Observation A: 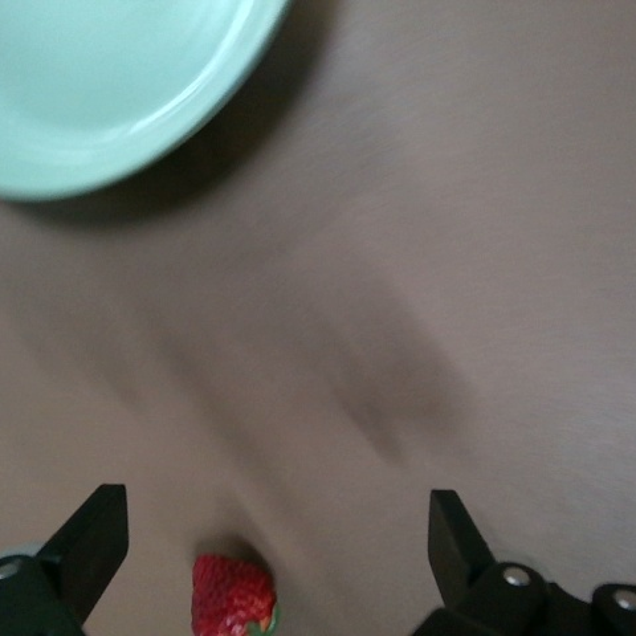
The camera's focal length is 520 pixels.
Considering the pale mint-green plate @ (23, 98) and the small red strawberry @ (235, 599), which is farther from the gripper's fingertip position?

The pale mint-green plate

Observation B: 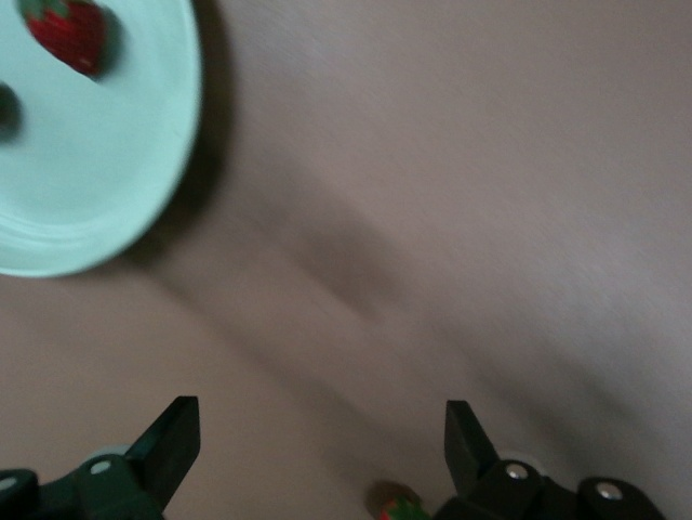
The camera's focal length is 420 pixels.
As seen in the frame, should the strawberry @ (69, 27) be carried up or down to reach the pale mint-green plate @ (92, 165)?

Down

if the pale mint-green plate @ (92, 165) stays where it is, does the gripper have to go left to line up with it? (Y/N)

Y

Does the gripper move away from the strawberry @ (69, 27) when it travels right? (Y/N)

Y

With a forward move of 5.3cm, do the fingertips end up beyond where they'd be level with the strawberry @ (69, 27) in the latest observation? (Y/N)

Y

